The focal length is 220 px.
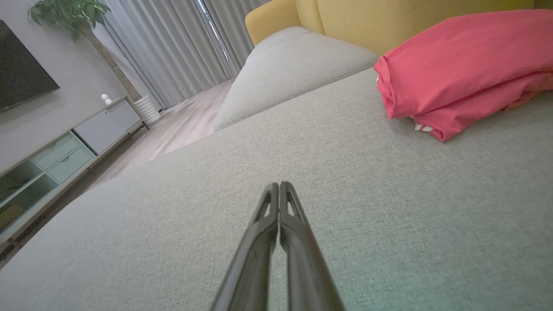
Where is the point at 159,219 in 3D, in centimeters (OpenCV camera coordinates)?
(-14.7, 8.0, 26.5)

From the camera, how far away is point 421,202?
0.514 feet

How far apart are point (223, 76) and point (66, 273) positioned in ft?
12.094

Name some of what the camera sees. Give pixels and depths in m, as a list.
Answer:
- garment (460, 71): 0.200 m
- low TV cabinet (52, 158): 1.698 m

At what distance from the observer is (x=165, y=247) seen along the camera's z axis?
0.725 feet

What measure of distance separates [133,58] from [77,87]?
1201 mm

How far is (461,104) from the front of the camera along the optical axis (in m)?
0.191

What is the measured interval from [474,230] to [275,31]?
277.2 centimetres

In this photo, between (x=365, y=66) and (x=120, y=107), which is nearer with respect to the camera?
(x=365, y=66)

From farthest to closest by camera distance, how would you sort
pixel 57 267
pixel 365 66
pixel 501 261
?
1. pixel 365 66
2. pixel 57 267
3. pixel 501 261

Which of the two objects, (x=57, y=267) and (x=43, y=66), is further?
(x=43, y=66)

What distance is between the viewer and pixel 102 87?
2814 millimetres

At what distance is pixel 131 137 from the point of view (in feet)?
9.677

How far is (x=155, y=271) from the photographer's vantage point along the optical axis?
20.2cm

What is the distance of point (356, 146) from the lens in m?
0.228

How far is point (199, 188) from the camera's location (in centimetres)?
28.0

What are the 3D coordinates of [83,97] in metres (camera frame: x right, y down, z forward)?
(-2.256, -0.679, 2.493)

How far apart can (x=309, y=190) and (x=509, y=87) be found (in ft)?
0.631
